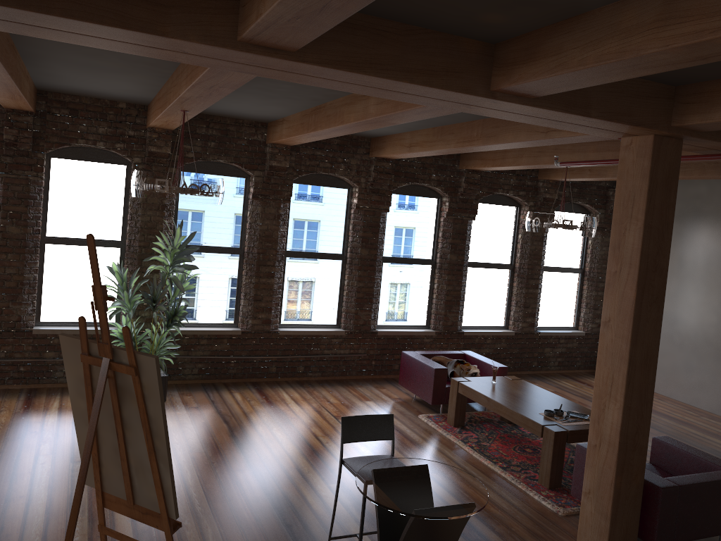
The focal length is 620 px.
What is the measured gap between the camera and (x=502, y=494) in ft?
18.1

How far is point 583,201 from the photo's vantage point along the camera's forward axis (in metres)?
10.2

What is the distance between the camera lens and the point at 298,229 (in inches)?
337

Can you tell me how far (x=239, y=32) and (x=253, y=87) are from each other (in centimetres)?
273

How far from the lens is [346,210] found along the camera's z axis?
28.9 feet

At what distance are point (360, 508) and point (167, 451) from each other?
230cm

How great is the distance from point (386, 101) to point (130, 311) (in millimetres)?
3918

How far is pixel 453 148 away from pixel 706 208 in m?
4.71

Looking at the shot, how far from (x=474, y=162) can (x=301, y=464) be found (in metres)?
4.95

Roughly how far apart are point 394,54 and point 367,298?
19.0 feet

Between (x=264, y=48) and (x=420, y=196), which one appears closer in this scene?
(x=264, y=48)

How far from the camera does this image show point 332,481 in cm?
545

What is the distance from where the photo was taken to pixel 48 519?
4.41m

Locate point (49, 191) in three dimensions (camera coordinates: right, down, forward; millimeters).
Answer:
(-3632, -581, 7288)

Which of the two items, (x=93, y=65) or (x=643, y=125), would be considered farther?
(x=93, y=65)

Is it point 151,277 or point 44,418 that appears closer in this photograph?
point 44,418

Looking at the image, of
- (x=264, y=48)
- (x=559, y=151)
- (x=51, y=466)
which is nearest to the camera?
(x=264, y=48)

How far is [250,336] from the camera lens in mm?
8195

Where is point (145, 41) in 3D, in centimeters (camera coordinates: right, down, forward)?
(-103, -96, 298)

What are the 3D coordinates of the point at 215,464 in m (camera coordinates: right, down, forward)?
(-1.29, 1.99, 5.57)

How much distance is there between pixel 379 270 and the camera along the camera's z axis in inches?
352

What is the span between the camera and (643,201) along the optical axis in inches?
171

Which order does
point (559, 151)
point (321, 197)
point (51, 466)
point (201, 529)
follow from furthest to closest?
point (321, 197) → point (559, 151) → point (51, 466) → point (201, 529)
